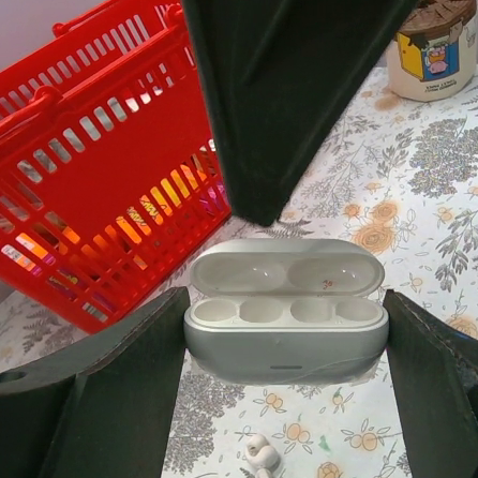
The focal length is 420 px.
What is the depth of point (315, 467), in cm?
30.9
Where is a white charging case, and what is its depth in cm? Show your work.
Position in the image: (286, 317)
Endpoints: (187, 311), (386, 311)
Apparent size = 386 − 187 = 199 px
Actual size ≈ 6.4 cm
Depth = focal length × actual size ÷ apparent size = 420 × 6.4 ÷ 199 = 13.5 cm
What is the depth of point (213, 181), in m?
0.51
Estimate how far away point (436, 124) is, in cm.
55.3
